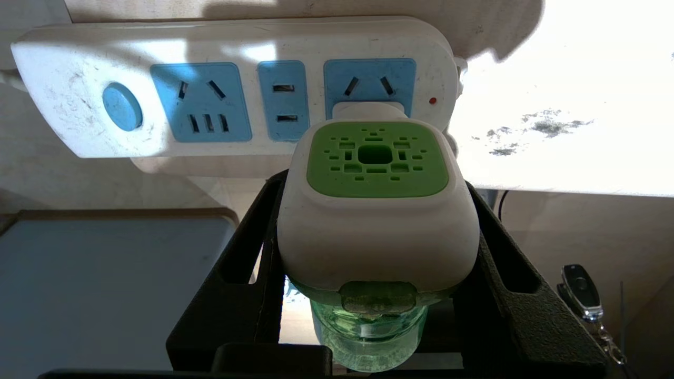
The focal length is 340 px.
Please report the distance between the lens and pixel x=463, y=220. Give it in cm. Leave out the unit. 8.0
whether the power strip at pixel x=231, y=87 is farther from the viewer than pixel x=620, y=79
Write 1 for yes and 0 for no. 0
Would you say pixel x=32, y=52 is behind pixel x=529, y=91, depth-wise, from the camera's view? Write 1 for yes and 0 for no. 0
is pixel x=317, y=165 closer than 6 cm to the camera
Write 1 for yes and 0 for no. 0
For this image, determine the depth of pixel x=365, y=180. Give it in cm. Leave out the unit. 8.3
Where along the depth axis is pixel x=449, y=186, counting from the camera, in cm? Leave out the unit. 8.2
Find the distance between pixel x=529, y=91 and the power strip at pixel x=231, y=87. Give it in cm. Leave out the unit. 14.1
